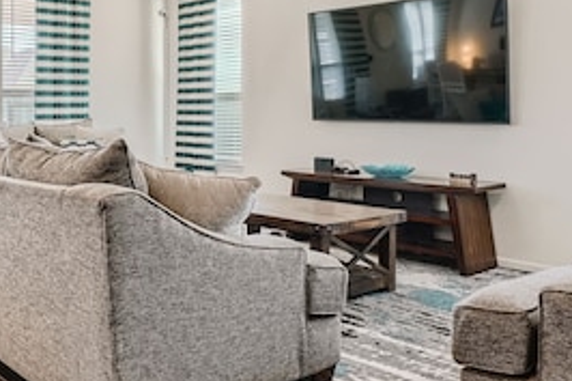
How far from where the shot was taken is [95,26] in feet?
20.4

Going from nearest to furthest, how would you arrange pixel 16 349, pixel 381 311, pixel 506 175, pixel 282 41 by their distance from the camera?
pixel 16 349
pixel 381 311
pixel 506 175
pixel 282 41

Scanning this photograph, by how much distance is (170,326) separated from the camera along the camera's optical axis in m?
1.98

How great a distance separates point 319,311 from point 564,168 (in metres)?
2.67

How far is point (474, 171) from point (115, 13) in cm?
378

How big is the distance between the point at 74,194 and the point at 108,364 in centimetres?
50

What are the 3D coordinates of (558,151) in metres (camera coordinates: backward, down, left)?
(-4.60, -0.29, -1.69)

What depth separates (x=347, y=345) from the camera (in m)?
3.11

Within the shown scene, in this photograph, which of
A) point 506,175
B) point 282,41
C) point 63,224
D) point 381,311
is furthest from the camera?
point 282,41

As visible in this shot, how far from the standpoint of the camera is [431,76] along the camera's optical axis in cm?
494

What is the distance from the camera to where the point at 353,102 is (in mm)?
5365

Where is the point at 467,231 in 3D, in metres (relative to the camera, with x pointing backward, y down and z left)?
(-4.58, 0.23, -1.12)

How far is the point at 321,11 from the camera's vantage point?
5.48 metres

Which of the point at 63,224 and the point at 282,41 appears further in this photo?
the point at 282,41

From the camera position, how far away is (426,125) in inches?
201

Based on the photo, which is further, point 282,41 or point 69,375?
point 282,41

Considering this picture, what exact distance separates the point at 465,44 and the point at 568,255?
1507 mm

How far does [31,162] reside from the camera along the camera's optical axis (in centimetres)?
226

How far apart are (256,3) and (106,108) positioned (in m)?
1.89

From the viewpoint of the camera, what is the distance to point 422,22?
4.90m

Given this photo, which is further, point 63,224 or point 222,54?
point 222,54

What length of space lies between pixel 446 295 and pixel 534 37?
1.85 meters

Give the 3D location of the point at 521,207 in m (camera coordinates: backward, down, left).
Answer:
(-4.79, 0.07, -1.51)
